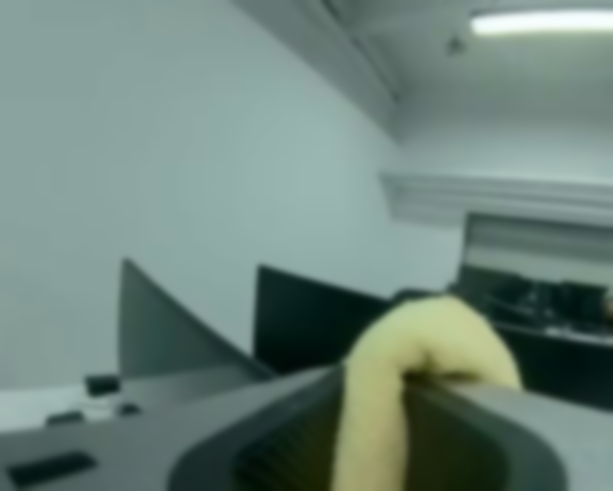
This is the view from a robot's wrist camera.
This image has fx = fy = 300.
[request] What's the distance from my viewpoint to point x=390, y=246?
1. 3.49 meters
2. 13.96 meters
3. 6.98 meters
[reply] 1.
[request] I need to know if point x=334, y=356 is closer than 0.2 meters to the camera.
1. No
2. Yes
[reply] 1.
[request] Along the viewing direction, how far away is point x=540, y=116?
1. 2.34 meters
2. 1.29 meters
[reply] 1.
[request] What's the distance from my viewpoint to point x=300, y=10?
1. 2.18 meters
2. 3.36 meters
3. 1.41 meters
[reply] 1.
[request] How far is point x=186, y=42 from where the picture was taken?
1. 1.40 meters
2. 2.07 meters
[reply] 1.
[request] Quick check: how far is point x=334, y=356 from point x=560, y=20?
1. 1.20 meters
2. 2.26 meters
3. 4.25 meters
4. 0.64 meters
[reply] 2.
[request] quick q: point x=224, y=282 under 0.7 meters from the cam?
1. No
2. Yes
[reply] 1.
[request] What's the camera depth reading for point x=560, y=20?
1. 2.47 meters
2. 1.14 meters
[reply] 2.
